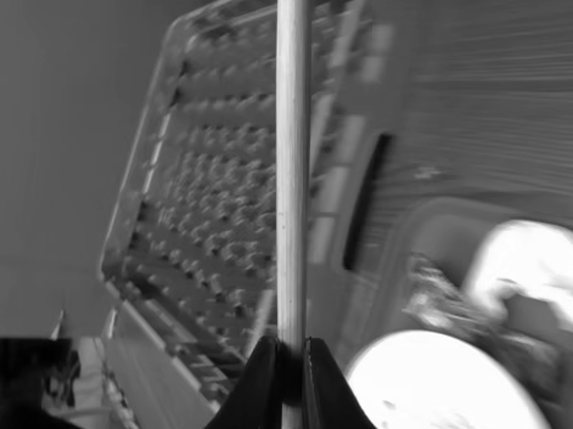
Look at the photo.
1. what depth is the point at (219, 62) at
69.0 centimetres
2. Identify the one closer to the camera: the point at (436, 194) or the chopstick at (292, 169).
the chopstick at (292, 169)
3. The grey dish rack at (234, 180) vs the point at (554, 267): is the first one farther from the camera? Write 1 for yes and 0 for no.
1
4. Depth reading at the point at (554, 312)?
28.4 centimetres
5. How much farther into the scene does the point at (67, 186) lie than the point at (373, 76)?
39.0 centimetres
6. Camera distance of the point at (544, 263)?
27.4 centimetres
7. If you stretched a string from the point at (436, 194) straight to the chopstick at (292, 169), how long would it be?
32.8 centimetres
